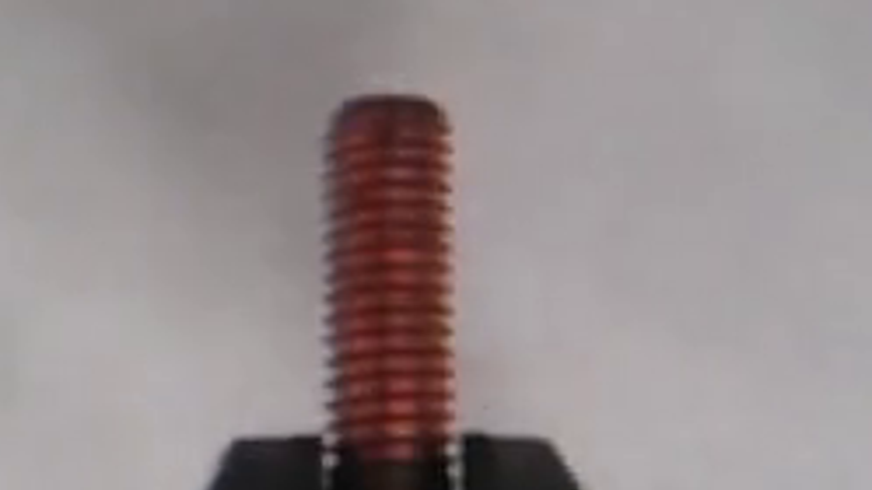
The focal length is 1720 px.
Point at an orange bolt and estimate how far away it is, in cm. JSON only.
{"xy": [390, 278], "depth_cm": 10.8}
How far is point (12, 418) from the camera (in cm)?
16.9
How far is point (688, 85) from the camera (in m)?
0.150
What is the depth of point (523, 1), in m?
0.151
